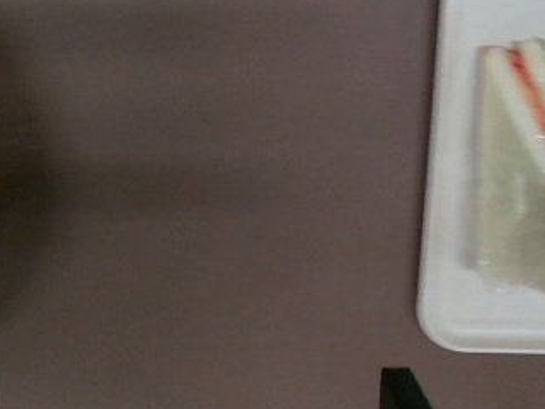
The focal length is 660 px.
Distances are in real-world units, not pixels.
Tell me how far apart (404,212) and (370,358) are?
11.2 cm

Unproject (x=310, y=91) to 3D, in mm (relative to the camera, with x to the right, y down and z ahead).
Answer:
(23, -69, 396)

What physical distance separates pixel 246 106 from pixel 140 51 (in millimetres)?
71

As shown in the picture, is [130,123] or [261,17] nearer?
[261,17]

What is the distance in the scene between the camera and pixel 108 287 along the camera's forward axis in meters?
0.46

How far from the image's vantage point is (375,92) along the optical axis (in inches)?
15.50

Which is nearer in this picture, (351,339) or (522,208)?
(522,208)

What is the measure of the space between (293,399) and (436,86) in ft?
0.81

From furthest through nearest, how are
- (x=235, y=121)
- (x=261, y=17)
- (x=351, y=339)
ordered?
1. (x=351, y=339)
2. (x=235, y=121)
3. (x=261, y=17)

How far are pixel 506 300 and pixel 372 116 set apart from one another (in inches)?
6.17

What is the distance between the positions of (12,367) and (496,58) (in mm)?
392

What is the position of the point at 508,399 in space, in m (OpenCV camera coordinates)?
(0.167, 0.137, 0.475)

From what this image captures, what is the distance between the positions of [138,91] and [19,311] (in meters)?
0.18

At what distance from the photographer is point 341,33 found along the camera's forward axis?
0.38m

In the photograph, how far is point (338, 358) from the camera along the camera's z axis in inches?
18.47

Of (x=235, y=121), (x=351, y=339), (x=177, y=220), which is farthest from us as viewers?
(x=351, y=339)

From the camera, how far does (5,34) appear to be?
39.2cm

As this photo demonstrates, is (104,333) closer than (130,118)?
No

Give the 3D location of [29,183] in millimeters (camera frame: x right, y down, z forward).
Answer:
(-157, -14, 430)

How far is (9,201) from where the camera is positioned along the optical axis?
0.44 m

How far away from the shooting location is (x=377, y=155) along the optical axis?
0.41 meters

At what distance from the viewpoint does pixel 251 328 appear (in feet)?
1.52

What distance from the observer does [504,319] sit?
448 mm
